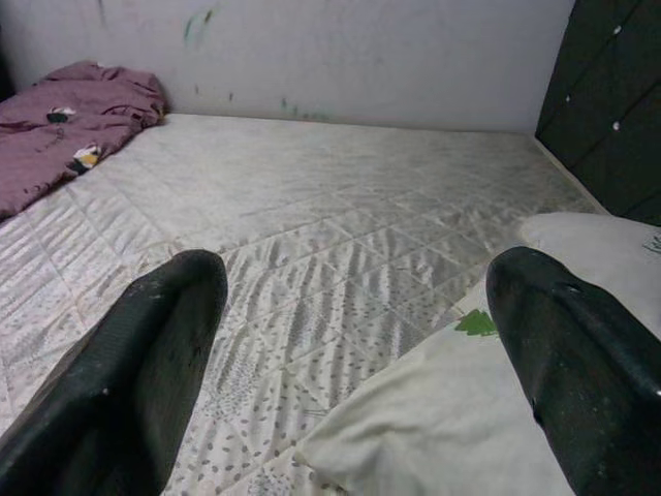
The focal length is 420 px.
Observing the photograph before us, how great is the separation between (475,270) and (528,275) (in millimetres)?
683

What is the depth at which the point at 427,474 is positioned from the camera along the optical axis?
353mm

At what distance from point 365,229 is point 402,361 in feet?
1.49

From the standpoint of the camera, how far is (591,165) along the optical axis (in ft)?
3.26

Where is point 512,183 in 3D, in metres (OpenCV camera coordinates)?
(0.445, -0.157, 1.039)

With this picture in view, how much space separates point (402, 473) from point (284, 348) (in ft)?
0.81

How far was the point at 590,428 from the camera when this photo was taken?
0.218 feet

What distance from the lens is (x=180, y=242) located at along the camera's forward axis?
0.78 metres

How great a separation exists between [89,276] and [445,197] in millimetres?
730

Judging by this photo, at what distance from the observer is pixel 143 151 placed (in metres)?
1.14

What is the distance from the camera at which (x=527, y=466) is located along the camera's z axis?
31.7cm

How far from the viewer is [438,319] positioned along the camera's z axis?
2.067ft

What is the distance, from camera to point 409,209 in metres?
0.91

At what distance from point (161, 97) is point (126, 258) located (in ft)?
2.77

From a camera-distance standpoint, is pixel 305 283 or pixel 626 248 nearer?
pixel 626 248

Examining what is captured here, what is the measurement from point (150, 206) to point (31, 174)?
1.033ft

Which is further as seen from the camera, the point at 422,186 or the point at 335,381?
the point at 422,186

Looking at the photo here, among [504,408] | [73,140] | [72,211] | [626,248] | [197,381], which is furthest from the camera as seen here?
[73,140]

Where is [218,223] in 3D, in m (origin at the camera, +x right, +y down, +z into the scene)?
(-0.227, -0.046, 0.837)

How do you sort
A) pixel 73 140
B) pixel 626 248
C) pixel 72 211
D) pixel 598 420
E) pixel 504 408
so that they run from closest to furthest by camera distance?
pixel 598 420
pixel 504 408
pixel 626 248
pixel 72 211
pixel 73 140

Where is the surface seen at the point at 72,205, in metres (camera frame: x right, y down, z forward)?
(-0.546, -0.088, 0.883)

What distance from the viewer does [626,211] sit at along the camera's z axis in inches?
33.84

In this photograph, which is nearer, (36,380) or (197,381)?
(197,381)
